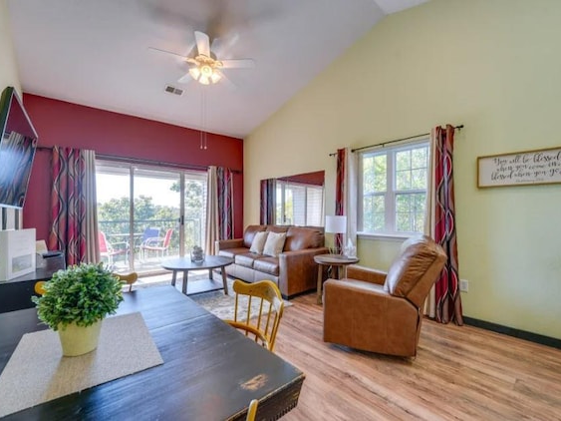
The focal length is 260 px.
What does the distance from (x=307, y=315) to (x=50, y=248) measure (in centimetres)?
376

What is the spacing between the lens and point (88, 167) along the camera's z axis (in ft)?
13.8

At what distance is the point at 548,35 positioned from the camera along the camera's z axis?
7.28 feet

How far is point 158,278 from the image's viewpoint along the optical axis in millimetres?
4683

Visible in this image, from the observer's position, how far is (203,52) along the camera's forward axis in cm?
287

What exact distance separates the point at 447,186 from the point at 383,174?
2.96ft

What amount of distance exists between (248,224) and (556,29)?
16.6 ft

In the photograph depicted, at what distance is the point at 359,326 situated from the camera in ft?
7.05

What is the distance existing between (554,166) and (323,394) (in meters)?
2.69

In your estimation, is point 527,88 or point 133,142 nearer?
point 527,88

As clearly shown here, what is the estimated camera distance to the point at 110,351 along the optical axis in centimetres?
94

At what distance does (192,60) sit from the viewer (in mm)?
2942

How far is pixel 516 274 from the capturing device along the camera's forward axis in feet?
7.90

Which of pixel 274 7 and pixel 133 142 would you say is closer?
pixel 274 7

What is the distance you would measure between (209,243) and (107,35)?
3511mm

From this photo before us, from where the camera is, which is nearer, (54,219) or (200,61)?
(200,61)

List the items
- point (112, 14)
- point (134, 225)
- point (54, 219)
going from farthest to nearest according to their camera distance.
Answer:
point (134, 225), point (54, 219), point (112, 14)

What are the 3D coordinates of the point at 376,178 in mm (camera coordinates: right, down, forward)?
(1324, -445, 3579)

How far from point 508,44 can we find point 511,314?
2.57 meters

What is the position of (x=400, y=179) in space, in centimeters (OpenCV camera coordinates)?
(154, -40, 333)

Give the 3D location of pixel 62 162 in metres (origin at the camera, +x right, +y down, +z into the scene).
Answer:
(-3.19, -0.71, 4.04)

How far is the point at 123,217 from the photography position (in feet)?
15.3

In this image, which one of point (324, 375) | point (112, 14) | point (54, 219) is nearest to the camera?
point (324, 375)
